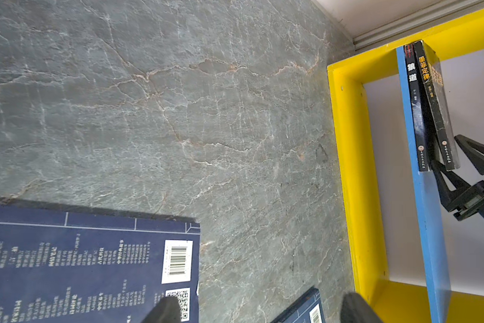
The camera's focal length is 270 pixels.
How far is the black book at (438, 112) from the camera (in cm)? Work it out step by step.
Actual size ≈ 20.7 cm
Opposite edges: (423, 42), (451, 169)
Size in the image = √((451 - 423)² + (169 - 42)²) = 130 px
Depth = focal length · actual size / size in the image = 270 · 20.7 / 130 = 43.0 cm
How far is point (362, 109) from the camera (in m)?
0.67
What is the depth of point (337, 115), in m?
0.56
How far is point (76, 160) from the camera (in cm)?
20.2
